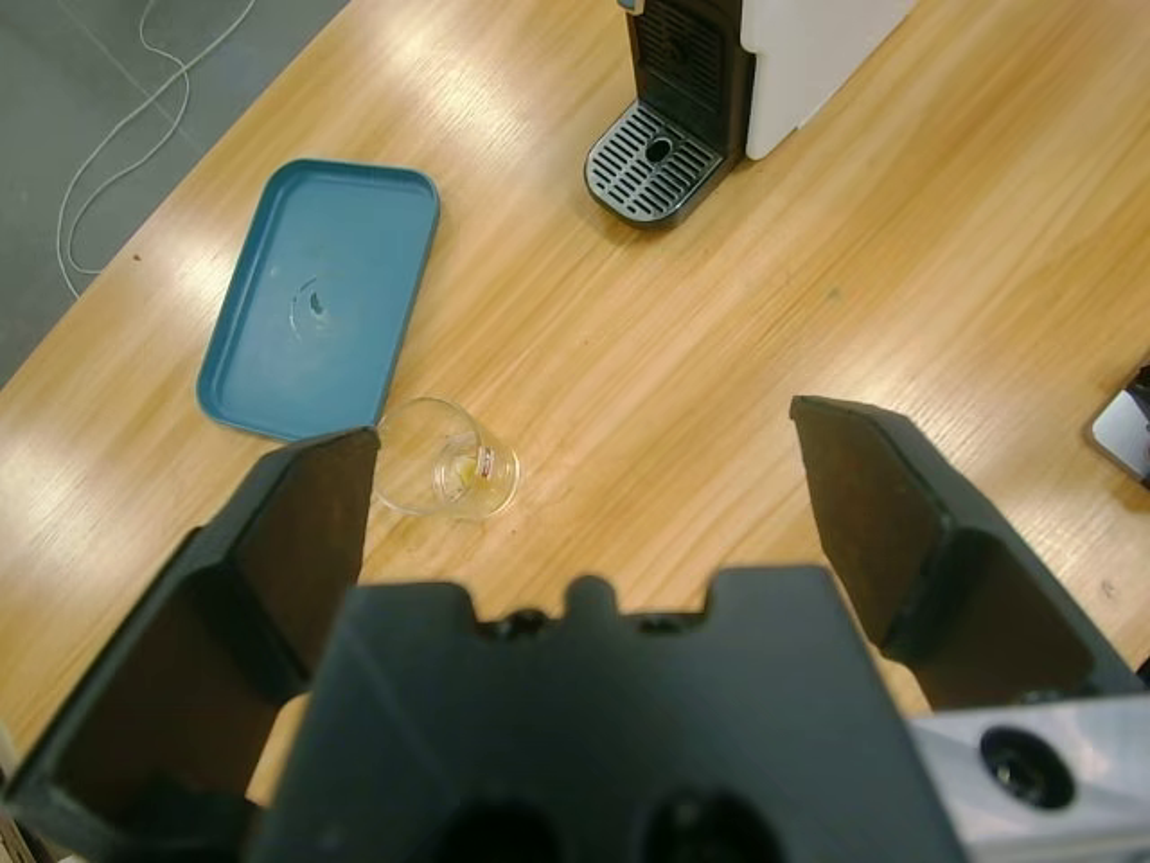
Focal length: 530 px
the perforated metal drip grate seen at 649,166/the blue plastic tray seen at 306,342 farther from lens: the blue plastic tray
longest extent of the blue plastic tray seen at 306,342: 23.8 cm
